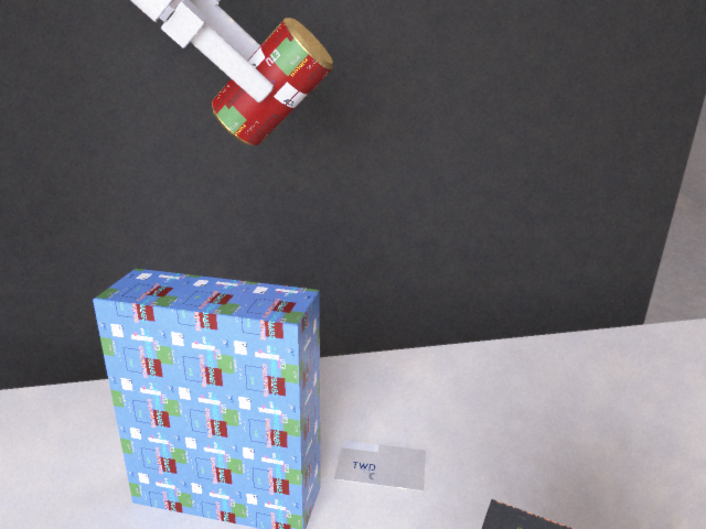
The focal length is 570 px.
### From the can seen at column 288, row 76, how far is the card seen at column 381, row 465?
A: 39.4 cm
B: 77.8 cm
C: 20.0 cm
A: 39.4 cm

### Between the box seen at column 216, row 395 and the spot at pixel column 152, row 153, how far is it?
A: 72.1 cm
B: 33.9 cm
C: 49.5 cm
C: 49.5 cm

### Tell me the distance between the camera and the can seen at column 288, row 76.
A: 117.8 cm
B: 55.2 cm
B: 55.2 cm

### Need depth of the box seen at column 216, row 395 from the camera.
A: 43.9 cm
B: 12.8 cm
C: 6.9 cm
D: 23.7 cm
A: 43.9 cm

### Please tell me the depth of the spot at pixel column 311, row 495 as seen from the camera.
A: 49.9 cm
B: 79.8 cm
A: 49.9 cm

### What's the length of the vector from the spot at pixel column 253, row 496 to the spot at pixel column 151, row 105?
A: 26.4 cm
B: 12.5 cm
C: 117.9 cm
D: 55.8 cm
D: 55.8 cm

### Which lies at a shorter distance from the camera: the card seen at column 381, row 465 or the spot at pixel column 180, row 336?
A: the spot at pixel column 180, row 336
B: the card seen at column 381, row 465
A: the spot at pixel column 180, row 336

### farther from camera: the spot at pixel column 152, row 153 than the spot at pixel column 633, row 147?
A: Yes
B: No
B: No

